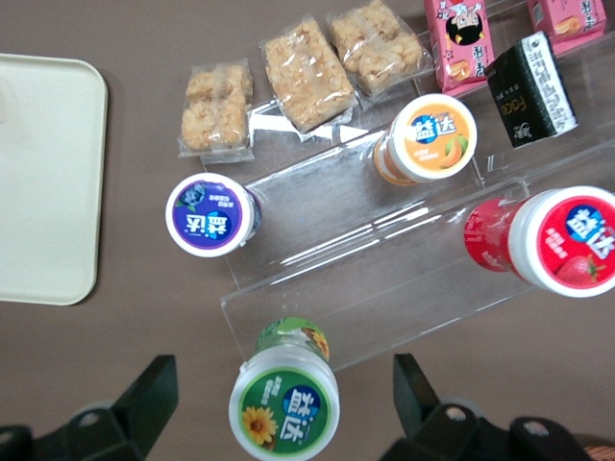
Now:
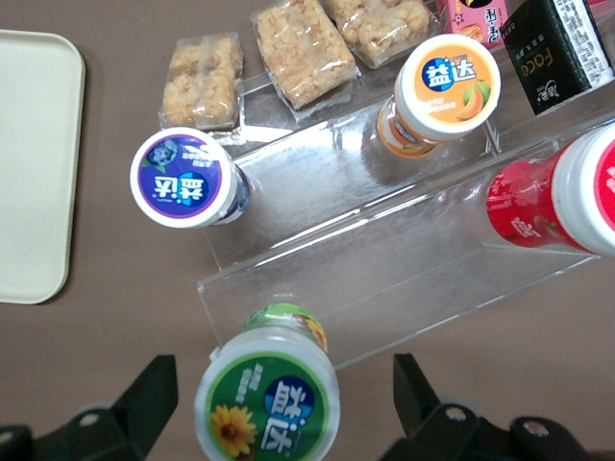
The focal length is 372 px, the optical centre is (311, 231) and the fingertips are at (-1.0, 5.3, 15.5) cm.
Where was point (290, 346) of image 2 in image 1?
[301, 362]
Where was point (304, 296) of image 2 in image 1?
[309, 309]
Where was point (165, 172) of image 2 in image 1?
[195, 211]
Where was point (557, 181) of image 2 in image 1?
[512, 232]
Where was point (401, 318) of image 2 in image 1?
[391, 328]
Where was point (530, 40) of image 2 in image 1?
[508, 87]
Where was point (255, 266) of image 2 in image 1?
[268, 285]
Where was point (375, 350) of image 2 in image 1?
[370, 354]
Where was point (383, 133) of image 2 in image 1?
[379, 165]
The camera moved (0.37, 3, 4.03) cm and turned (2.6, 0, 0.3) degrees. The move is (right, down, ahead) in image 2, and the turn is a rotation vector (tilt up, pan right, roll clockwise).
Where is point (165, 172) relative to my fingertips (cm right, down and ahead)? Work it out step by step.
In image 1: (195, 211)
Lens distortion: small
Without the rotation = (195, 211) rotated by (-2.6, 0, -0.3) degrees = (195, 229)
Disparity in y = 229 − 172 = 57 px
Pixels from centre = 229 − 231 = -2 px
Depth = (focal length × move down − pixels from centre × move ahead) ÷ disparity = (372 × 3 − (-2) × 4.03) ÷ 57 = (1116 − (-8.06)) ÷ 57 = 1124.06 ÷ 57 = 19.7 cm
Right of the camera = (x − centre x) × depth ÷ focal length = (165 − 311) × 19.7 ÷ 372 = -7.7 cm
Down from the camera = (y − centre y) × depth ÷ focal length = (172 − 231) × 19.7 ÷ 372 = -3.1 cm
From the fingertips = (right, down, depth) − fingertips = (-7.7, -3.1, 19.7) − (-1.0, 5.3, 15.5) = (-6.7, -8.4, 4.2) cm
If I closed now, would that point be between the fingertips? no
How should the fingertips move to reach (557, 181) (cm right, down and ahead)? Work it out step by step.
In image 1: (512, 232)
Lens distortion: small
Without the rotation = (512, 232) rotated by (-2.6, 0, -0.3) degrees = (512, 248)
Disparity in y = 248 − 181 = 67 px
Pixels from centre = 248 − 231 = 17 px
Depth = (focal length × move down − pixels from centre × move ahead) ÷ disparity = (372 × 3 − 17 × 4.03) ÷ 67 = (1116 − 68.51) ÷ 67 = 1047.49 ÷ 67 = 15.6 cm
Right of the camera = (x − centre x) × depth ÷ focal length = (557 − 311) × 15.6 ÷ 372 = 10.3 cm
Down from the camera = (y − centre y) × depth ÷ focal length = (181 − 231) × 15.6 ÷ 372 = -2.1 cm
From the fingertips = (right, down, depth) − fingertips = (10.3, -2.1, 15.6) − (-1.0, 5.3, 15.5) = (11.3, -7.4, 0.1) cm
If I closed now, would that point be between the fingertips? no
